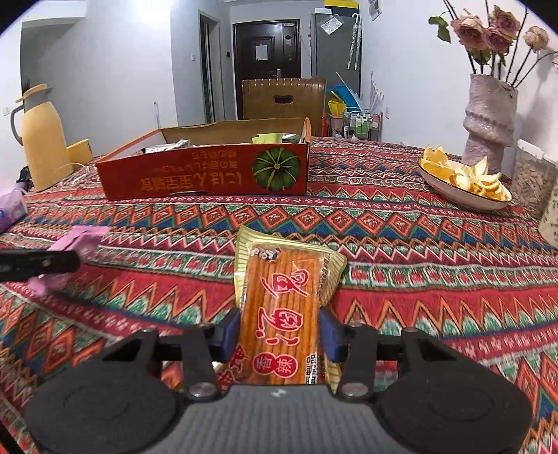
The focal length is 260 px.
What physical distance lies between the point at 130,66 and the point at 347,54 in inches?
95.78

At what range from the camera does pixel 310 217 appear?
11.28 inches

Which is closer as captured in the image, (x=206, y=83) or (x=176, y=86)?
(x=176, y=86)

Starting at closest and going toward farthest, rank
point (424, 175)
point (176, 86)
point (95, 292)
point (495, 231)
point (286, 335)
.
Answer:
1. point (286, 335)
2. point (95, 292)
3. point (495, 231)
4. point (424, 175)
5. point (176, 86)

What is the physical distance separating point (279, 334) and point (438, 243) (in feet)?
0.682

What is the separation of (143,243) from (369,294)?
0.232 m

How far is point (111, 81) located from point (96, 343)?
3416 millimetres

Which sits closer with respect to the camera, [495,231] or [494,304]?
[494,304]

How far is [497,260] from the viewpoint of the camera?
0.215 meters

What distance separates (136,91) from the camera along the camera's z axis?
7.188 feet

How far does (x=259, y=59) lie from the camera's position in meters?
3.655

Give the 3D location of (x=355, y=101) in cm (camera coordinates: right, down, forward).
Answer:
(70.5, -141.6, 207.0)

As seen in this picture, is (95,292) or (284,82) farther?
(284,82)

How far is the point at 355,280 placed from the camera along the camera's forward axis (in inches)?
8.07

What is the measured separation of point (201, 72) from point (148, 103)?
3.196 ft

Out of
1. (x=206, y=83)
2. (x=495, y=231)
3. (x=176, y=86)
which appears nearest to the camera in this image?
(x=495, y=231)

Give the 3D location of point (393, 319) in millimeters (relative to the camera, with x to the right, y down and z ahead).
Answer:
(81, 48, 171)

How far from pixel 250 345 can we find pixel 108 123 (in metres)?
3.549

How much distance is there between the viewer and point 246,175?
317 mm

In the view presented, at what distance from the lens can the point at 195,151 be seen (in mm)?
299

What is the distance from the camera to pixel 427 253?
0.745 ft

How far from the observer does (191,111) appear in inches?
107.48

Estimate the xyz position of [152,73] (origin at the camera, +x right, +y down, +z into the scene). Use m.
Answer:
(-1.390, -1.940, 2.070)
